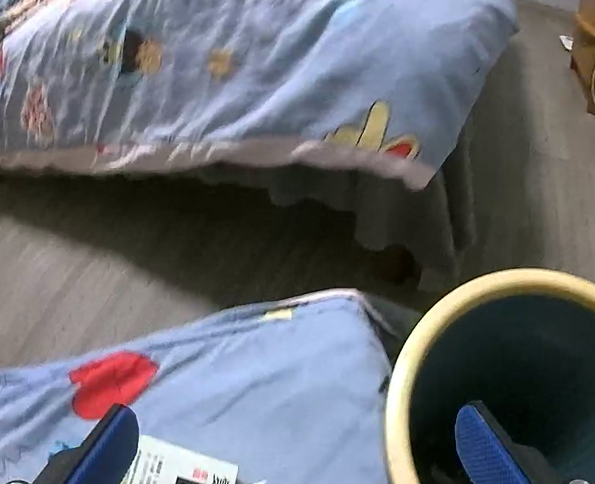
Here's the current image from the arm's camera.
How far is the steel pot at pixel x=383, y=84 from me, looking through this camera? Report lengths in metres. I can't tell, because I don't see any steel pot.
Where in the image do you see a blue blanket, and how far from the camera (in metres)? x=302, y=394, 0.278 m
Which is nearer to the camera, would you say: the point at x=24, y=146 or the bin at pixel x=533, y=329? Between the point at x=24, y=146 and the bin at pixel x=533, y=329, the one that comes first in depth is the bin at pixel x=533, y=329.
